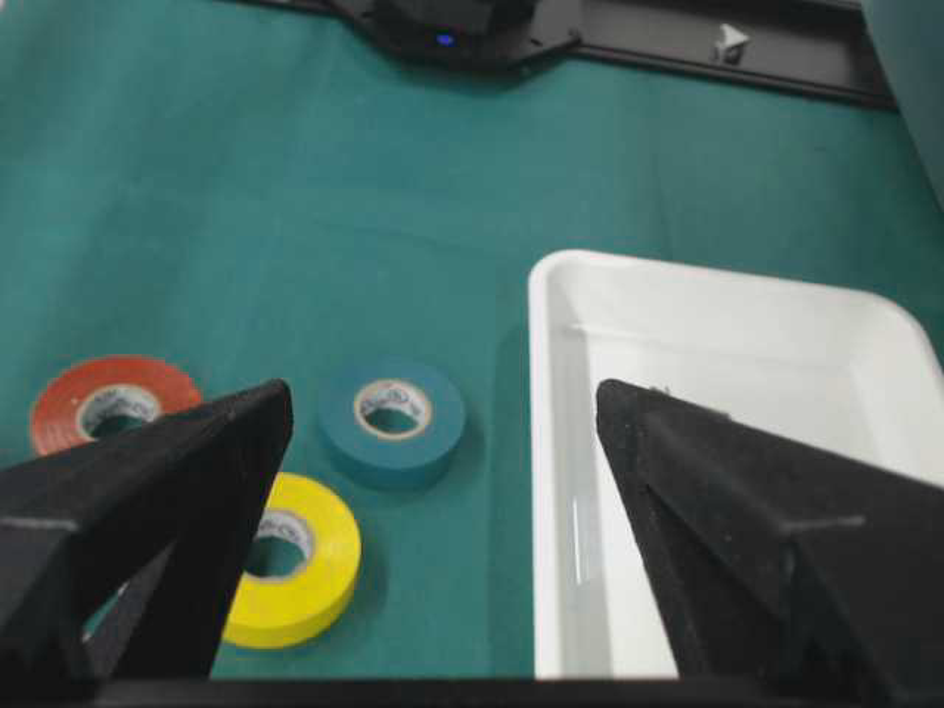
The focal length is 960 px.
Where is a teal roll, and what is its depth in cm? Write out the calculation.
Position in the image: (391, 413)
Edge pixels: (320, 424), (463, 424)
Span in pixels = 463 - 320 = 143 px
True span: about 6.7 cm
Distance from the camera = focal length * true span / span in pixels = 960 * 6.7 / 143 = 45.0 cm
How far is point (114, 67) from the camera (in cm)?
63.6
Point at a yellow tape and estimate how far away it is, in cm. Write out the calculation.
Position in the image: (276, 612)
Edge pixels: (275, 648), (329, 491)
Span in pixels = sqrt((329 - 275)^2 + (648 - 491)^2) = 166 px
True span: about 7.0 cm
Distance from the camera = focal length * true span / span in pixels = 960 * 7.0 / 166 = 40.5 cm
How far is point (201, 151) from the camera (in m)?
0.59
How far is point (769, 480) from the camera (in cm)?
9.9
